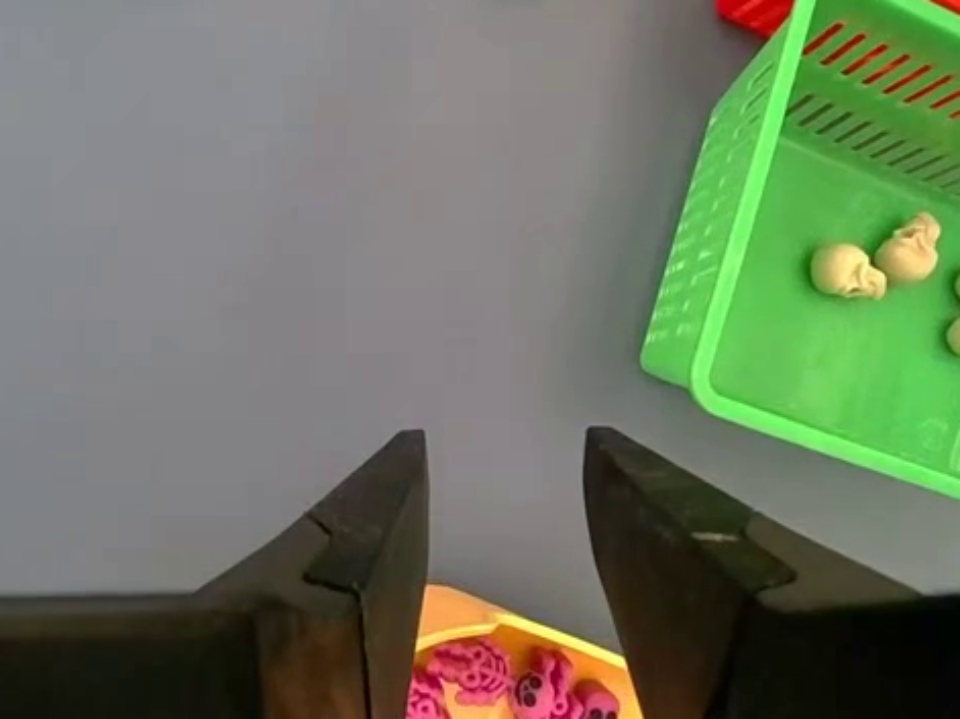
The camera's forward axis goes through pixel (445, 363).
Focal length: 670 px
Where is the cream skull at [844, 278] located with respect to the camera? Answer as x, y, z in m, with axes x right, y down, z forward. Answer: [0.125, -0.026, 0.203]
